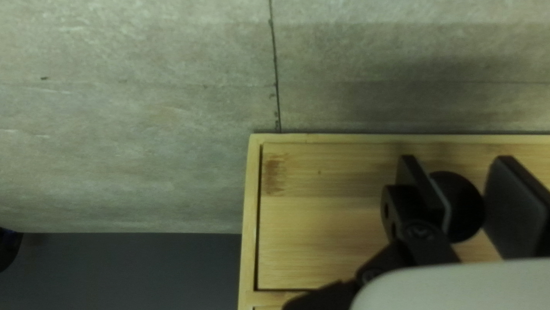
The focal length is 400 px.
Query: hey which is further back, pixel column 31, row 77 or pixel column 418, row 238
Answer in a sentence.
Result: For pixel column 31, row 77 versus pixel column 418, row 238, the deeper object is pixel column 31, row 77.
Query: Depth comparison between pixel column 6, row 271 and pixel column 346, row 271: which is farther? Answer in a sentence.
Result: Of pixel column 6, row 271 and pixel column 346, row 271, the one farther from the camera is pixel column 6, row 271.
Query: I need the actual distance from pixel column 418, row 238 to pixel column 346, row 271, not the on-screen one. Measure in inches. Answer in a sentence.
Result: In the real scene, pixel column 418, row 238 and pixel column 346, row 271 are separated by 2.7 inches, point to point.
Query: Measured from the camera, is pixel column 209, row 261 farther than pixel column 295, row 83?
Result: yes
